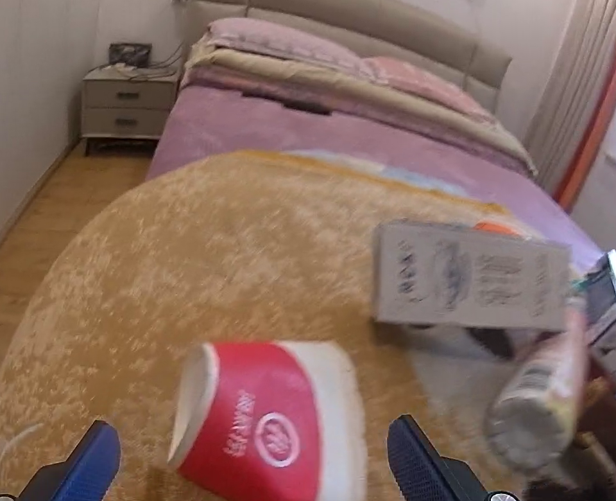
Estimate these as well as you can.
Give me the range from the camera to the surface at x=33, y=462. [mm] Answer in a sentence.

The depth of the surface at x=33, y=462 is 114 mm.

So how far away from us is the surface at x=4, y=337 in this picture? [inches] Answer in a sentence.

Relative to the camera, the surface at x=4, y=337 sits at a depth of 34 in.

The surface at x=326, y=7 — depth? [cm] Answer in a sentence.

Measured from the camera, the surface at x=326, y=7 is 179 cm away.

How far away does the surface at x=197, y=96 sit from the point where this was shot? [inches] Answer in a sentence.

The depth of the surface at x=197, y=96 is 48 in.

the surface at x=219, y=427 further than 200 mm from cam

nope

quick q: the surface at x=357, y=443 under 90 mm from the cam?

nope

